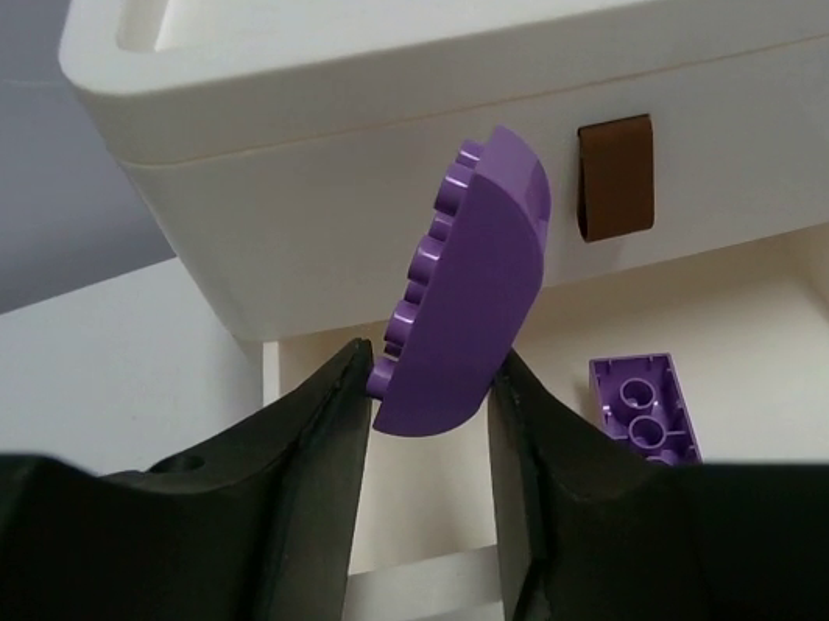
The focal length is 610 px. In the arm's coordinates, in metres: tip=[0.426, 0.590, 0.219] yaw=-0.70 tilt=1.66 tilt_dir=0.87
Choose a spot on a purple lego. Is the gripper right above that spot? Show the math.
Purple lego: pixel (477, 270)
Spot straight below the gripper: (464, 538)
Error right in the image ≈ 0.014 m
Error up in the image ≈ -0.012 m (measured in the arm's xy plane; from this camera angle, the point appears above the landing spot)
Image right, in the arm's axes = (cos(yaw), sin(yaw)) = (cos(-0.70), sin(-0.70)) = (0.765, -0.644)
Image up, in the arm's axes = (-sin(yaw), cos(yaw)) = (0.644, 0.765)
Move = error right × image right + error up × image up = 0.014 × (0.765, -0.644) + (-0.012) × (0.644, 0.765) = (0.003, -0.018) m
New position = tip + move = (0.426, 0.590) + (0.003, -0.018) = (0.429, 0.572) m
Distance to move = √(0.003² + (-0.018)²) = 0.018 m
Lined up (within 0.02 m)? 0.018 < 0.02, so yes
